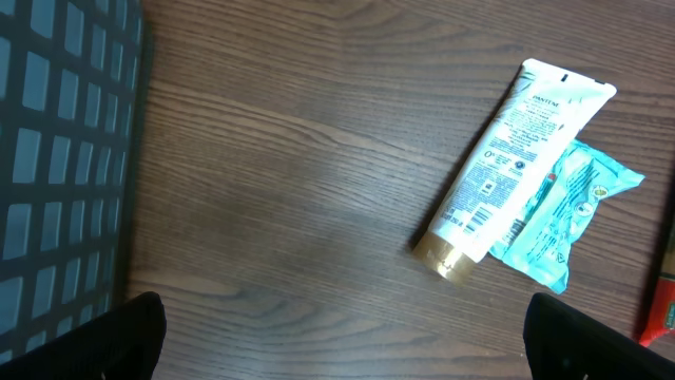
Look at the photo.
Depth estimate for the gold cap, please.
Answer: 27.8 centimetres
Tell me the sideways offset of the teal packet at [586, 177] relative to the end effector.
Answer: 20.6 centimetres right
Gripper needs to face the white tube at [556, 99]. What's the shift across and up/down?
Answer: 18.5 centimetres right; 1.5 centimetres up
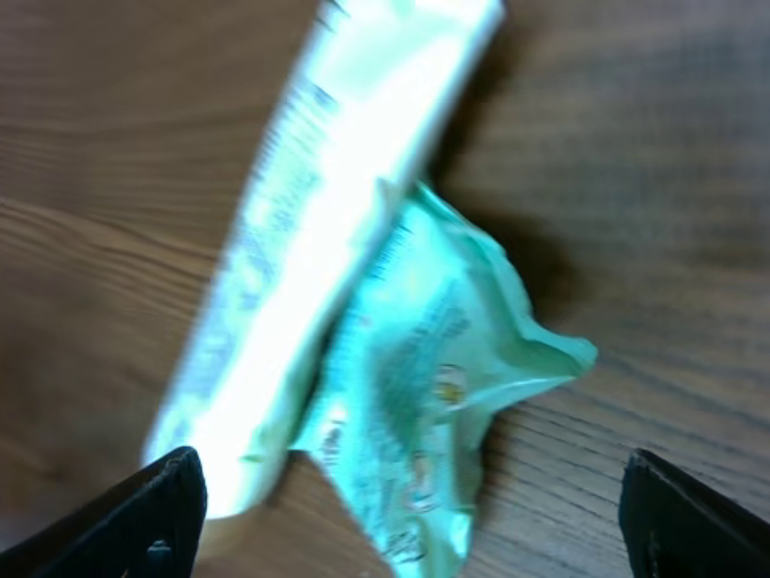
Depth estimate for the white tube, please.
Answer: 12.3 centimetres
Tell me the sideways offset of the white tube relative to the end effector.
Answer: 0.5 centimetres left
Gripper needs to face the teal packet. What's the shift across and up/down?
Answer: 0.7 centimetres right; 0.4 centimetres up
